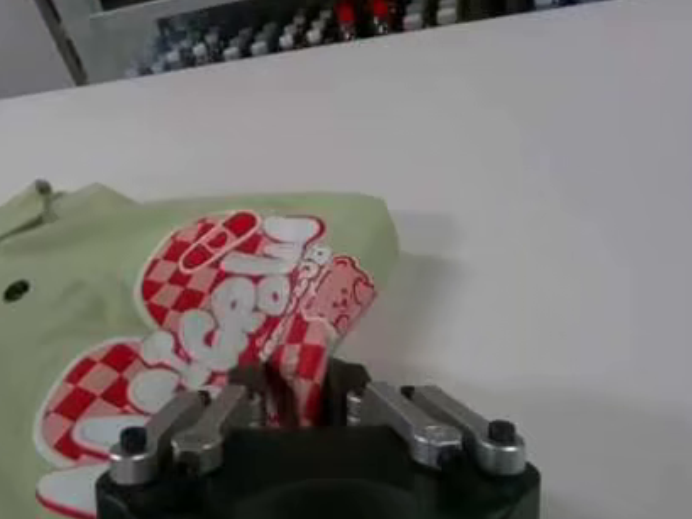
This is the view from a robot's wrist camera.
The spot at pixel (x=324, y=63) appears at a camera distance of 0.498 meters.
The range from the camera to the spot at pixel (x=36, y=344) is 0.257 meters.
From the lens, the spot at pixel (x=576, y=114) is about 0.352 meters away.
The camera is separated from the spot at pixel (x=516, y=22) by 0.471 meters.
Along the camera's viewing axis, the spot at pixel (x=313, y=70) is 0.493 meters out.
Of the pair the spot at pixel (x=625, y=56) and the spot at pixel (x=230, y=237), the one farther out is the spot at pixel (x=625, y=56).
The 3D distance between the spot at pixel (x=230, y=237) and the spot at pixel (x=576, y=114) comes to 0.226 meters.
